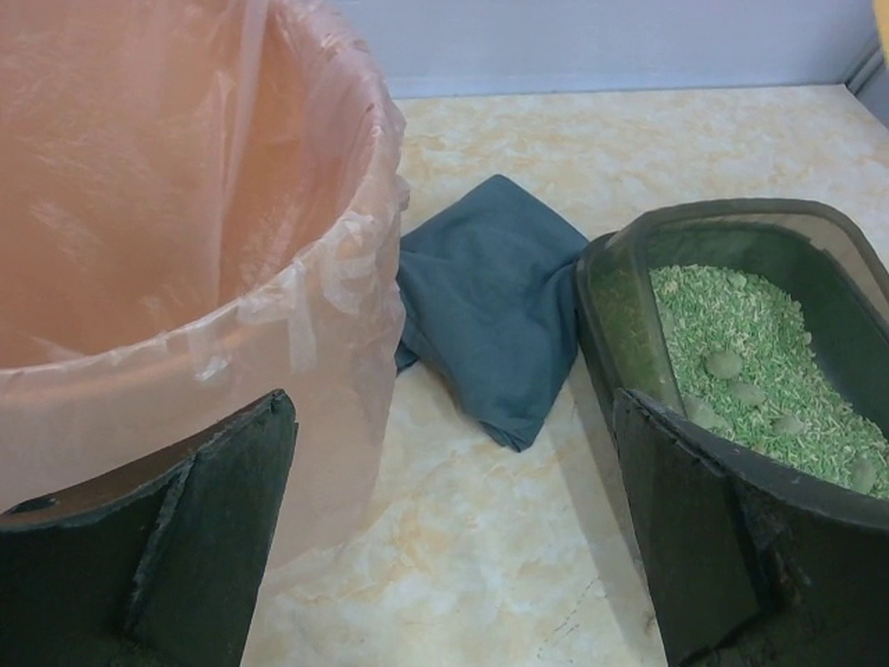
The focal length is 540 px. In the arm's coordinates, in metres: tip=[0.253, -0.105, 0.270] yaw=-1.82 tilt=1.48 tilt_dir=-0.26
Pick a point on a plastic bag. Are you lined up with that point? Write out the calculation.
Plastic bag: pixel (202, 188)
Spot straight below the gripper: (411, 583)
Error right in the picture ≈ -0.148 m
Error up in the picture ≈ 0.199 m
Picture right, in the arm's axes = (cos(yaw), sin(yaw)) = (cos(-1.82), sin(-1.82)) = (-0.247, -0.969)
Picture up, in the arm's axes = (-sin(yaw), cos(yaw)) = (0.969, -0.247)
Move = error right × picture right + error up × picture up = -0.148 × (-0.247, -0.969) + 0.199 × (0.969, -0.247) = (0.229, 0.094) m
New position = tip + move = (0.253, -0.105) + (0.229, 0.094) = (0.482, -0.011) m
Distance to move = √(0.229² + 0.094²) = 0.248 m
Lined up (within 0.02 m)? 0.248 ≥ 0.02, so no
